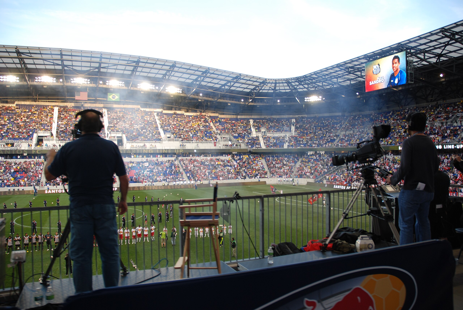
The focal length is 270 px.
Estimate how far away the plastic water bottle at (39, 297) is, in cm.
313.3
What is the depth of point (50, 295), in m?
3.12
